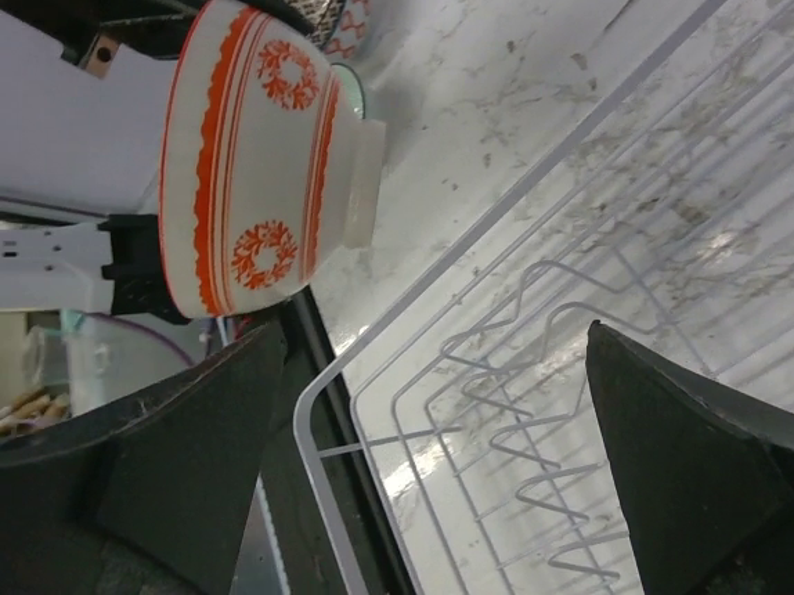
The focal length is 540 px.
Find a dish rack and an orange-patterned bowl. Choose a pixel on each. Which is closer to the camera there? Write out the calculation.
Dish rack: pixel (706, 217), depth ~ 29.3 cm
Orange-patterned bowl: pixel (271, 162), depth ~ 15.7 cm
Compare the depths: 15.7 < 29.3
Answer: orange-patterned bowl
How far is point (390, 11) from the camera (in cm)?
49.2
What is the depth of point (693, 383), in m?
0.100
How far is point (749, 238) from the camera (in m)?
0.278
